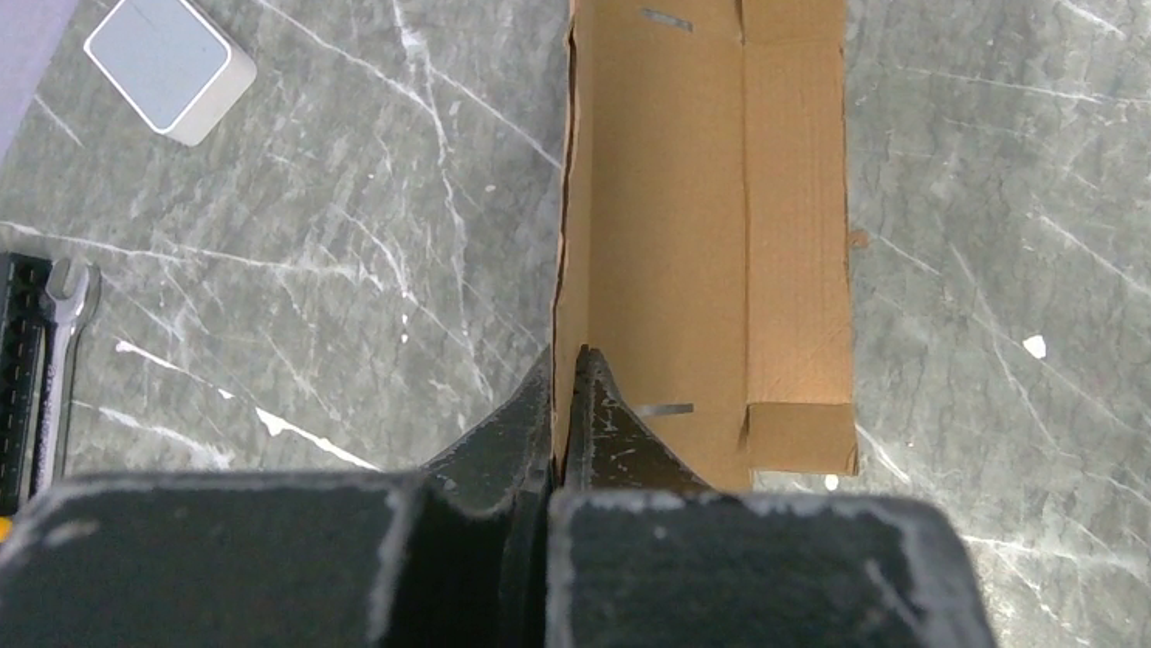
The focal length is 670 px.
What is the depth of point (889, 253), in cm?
31.1
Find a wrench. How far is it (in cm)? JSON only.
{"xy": [67, 306], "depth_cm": 41.2}
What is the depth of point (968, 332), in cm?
29.8
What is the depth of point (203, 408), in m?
0.385
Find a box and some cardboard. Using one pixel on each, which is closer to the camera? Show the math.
Box: at (166, 58), depth ≈ 41.0 cm
Cardboard: at (705, 220), depth ≈ 29.5 cm
Comparison: 29.5 < 41.0
Answer: cardboard
